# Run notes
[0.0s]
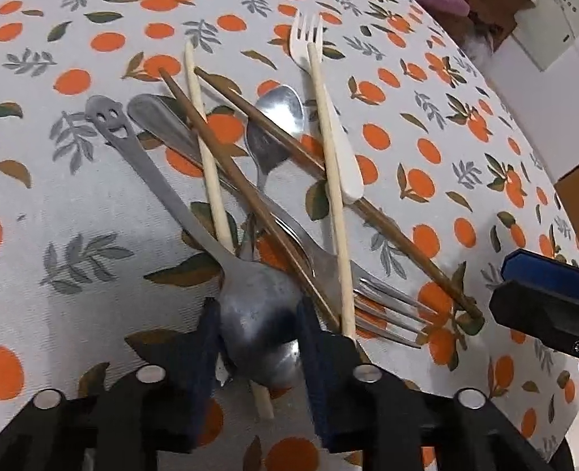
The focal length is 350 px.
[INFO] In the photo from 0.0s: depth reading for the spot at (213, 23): 20.3 centimeters
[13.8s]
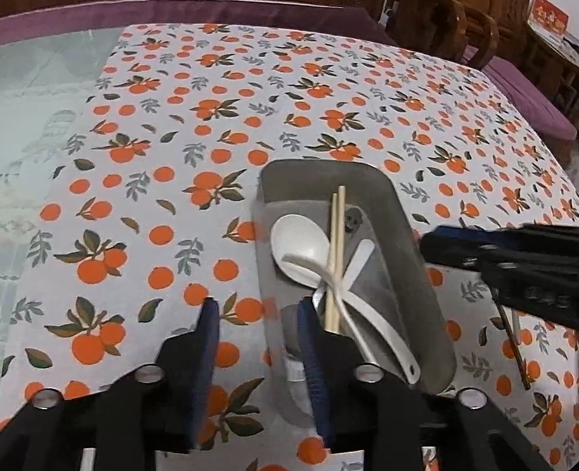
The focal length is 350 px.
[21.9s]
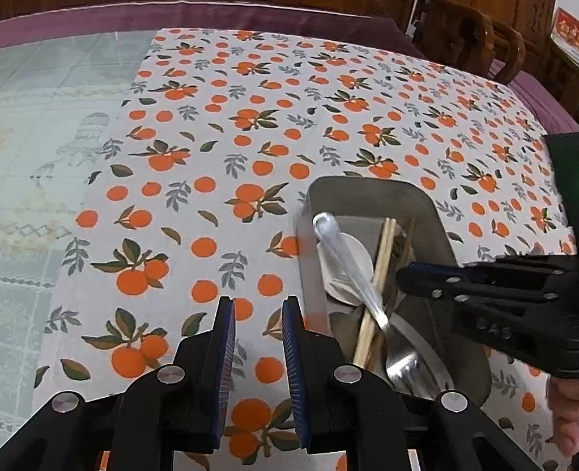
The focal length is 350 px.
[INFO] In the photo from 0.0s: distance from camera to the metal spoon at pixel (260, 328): 11.5 centimeters
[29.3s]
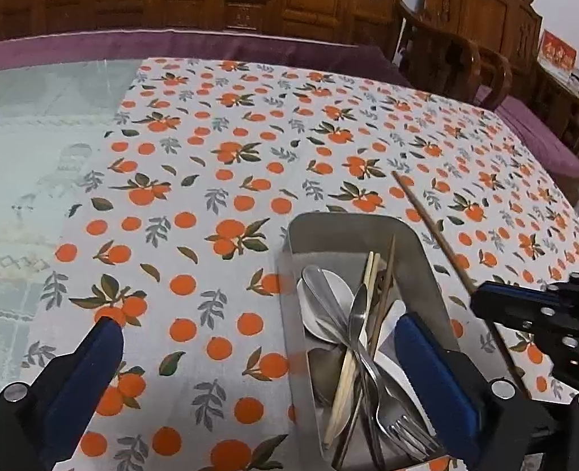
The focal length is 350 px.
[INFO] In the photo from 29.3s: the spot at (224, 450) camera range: 20.3 centimeters
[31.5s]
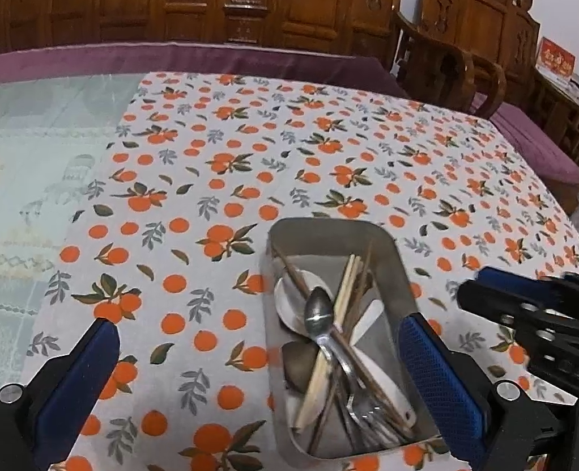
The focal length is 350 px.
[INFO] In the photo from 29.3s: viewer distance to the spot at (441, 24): 115.9 centimeters
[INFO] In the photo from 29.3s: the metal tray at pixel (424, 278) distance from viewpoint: 28.5 centimeters
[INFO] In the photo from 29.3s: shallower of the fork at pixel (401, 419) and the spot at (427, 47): the fork at pixel (401, 419)
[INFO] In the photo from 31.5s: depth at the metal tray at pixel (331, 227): 33.3 centimeters
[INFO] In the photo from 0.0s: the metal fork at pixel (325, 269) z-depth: 15.6 centimeters
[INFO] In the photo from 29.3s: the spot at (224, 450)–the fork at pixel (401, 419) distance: 13.1 centimeters
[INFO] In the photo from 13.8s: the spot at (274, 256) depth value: 26.7 centimeters
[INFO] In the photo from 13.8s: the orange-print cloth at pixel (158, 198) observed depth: 31.0 centimeters
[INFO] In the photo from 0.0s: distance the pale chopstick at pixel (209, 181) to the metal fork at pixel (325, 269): 6.5 centimeters
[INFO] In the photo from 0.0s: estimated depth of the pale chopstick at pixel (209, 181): 14.9 centimeters
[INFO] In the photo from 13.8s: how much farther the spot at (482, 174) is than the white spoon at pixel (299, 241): 16.1 centimeters
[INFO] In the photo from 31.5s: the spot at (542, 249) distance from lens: 45.4 centimeters
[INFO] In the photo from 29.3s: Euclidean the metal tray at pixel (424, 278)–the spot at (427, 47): 95.7 centimeters
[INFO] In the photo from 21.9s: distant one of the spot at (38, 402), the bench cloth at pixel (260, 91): the bench cloth at pixel (260, 91)
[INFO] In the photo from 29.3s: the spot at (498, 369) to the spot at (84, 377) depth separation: 20.2 centimeters
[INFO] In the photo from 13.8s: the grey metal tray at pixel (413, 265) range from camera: 27.3 centimeters
